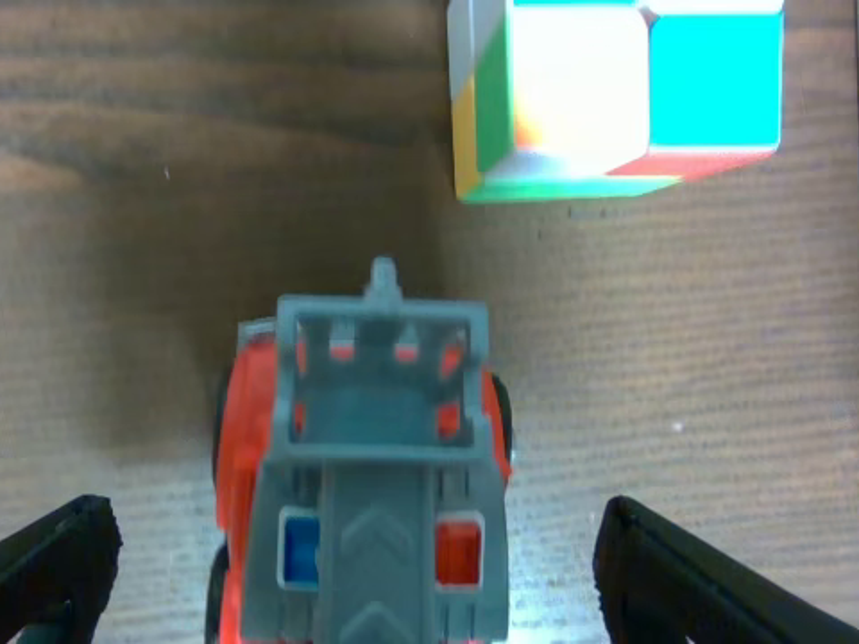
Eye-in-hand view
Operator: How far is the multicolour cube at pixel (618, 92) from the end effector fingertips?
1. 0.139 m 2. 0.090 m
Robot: 2. 0.090 m
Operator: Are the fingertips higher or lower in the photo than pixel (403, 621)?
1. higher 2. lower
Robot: 1. higher
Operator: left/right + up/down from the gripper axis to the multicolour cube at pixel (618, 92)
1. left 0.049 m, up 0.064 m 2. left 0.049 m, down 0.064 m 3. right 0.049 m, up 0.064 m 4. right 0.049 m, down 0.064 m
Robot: 3. right 0.049 m, up 0.064 m
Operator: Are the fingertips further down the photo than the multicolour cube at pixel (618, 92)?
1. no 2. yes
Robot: 2. yes
